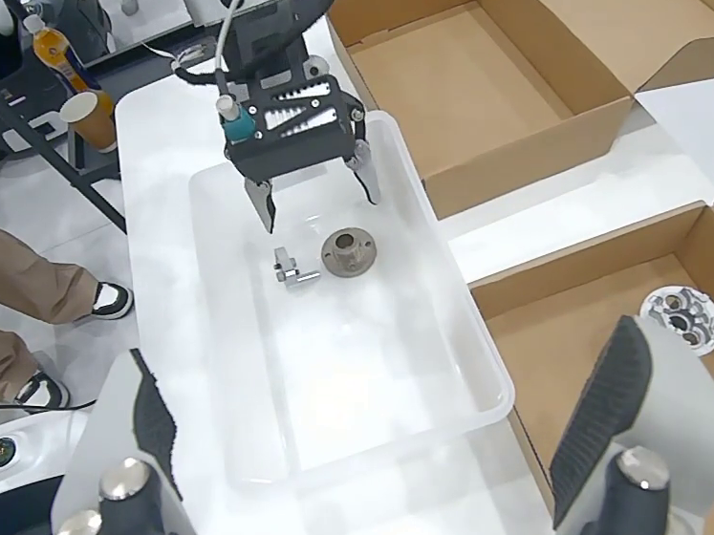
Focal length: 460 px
Determine whether the flange at (x=343, y=251) is wider than 13 centimetres. no
The flange at (x=343, y=251) is how far from the camera? ~46.0 centimetres
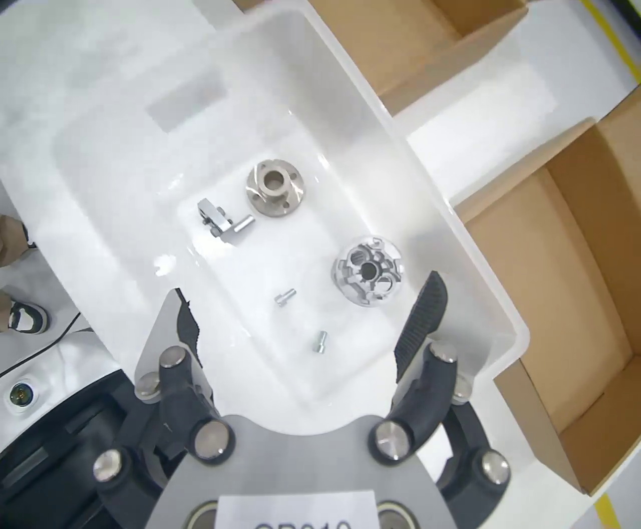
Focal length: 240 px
Determine whether the round flange at (x=274, y=191) is wider than 3 centimetres. yes
The toothed round hub at (x=369, y=276) is how far from the camera? ~19.3 centimetres
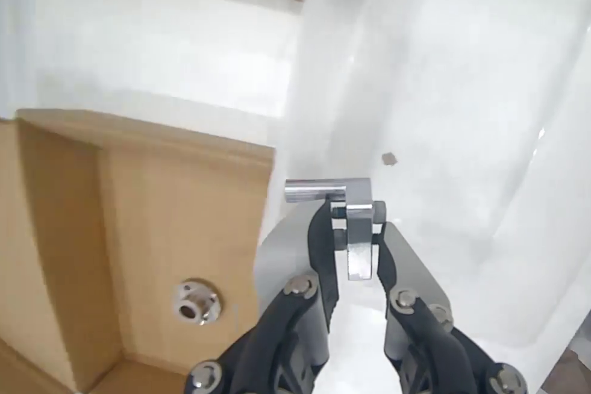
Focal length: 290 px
Determine whether the metal flange at (x=197, y=301) is wider than 9.6 centimetres. no
The metal flange at (x=197, y=301) is how far from the camera? ~31.5 centimetres
